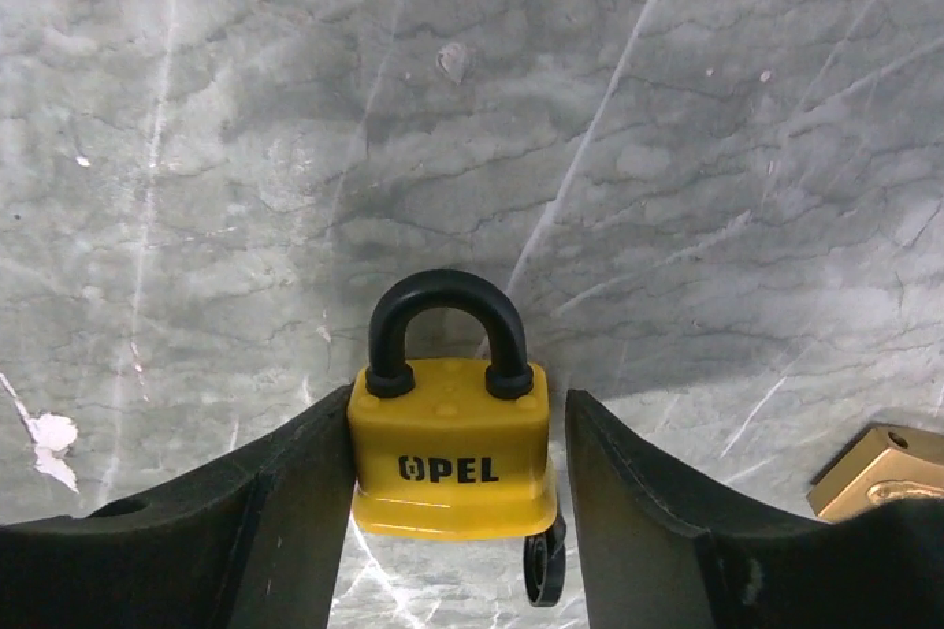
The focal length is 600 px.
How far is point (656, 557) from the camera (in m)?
0.070
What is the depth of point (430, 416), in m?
0.125
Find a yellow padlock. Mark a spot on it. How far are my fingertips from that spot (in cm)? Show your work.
Where the fingertips would meet: pixel (462, 400), depth ≈ 14.9 cm
Yellow padlock: pixel (448, 416), depth ≈ 12.5 cm
Ahead = object depth − fingertip depth = 12.5 − 14.9 = -2.4 cm
Right of the fingertips ≈ -0.2 cm
Down from the fingertips ≈ 0.0 cm
Distance = √(ahead² + right² + down²) = √((-2.4)² + (-0.2)² + 0.0²) = 2.4 cm
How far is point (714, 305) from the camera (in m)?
0.137
